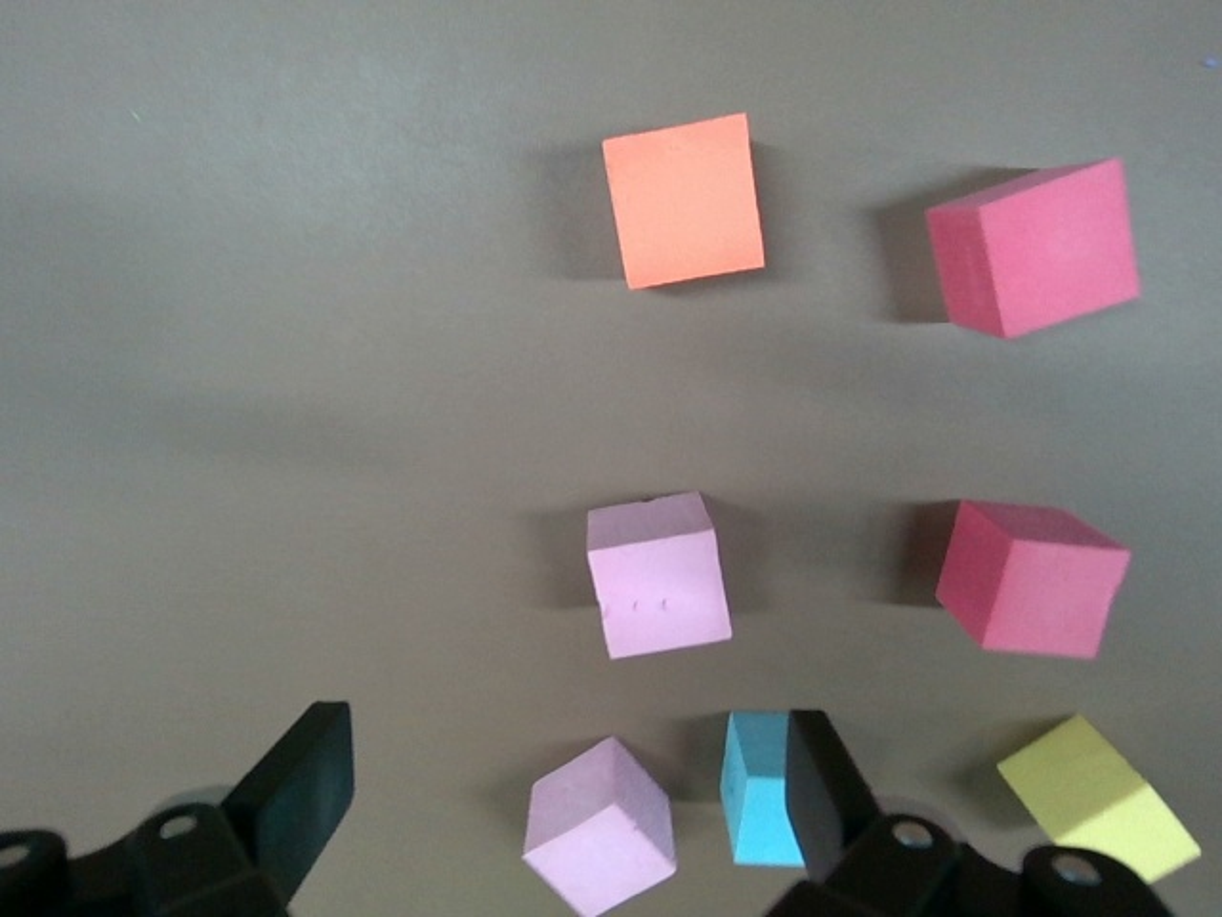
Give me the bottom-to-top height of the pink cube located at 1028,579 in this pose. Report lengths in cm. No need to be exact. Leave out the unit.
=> 6
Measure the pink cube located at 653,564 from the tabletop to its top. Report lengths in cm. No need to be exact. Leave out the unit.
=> 6
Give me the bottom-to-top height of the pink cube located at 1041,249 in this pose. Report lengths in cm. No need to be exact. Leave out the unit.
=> 6
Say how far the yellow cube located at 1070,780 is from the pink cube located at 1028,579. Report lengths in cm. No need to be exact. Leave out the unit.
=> 15
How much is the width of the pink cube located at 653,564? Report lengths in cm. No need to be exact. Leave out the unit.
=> 6
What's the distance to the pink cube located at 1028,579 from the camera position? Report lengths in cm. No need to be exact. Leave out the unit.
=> 36
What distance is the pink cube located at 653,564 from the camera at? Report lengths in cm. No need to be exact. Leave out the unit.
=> 36
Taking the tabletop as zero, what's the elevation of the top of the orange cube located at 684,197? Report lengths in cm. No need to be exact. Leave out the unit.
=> 6
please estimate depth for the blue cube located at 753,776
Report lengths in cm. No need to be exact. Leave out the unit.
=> 40
